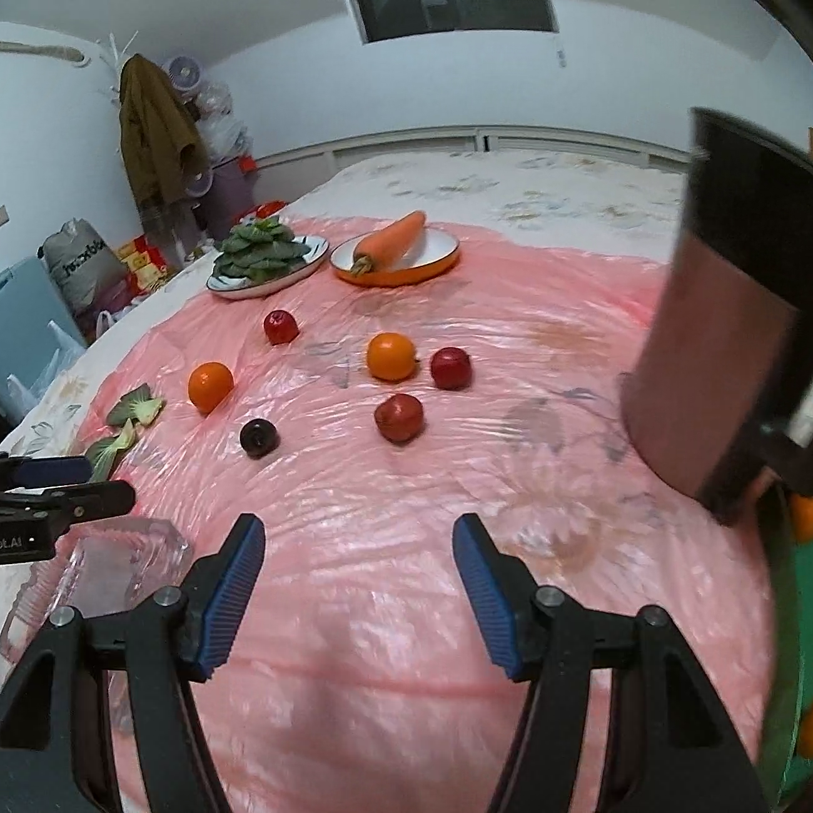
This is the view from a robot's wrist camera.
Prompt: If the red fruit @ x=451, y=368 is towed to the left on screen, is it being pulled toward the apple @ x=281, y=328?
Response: yes

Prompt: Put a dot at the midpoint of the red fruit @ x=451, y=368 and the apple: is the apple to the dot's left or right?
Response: left

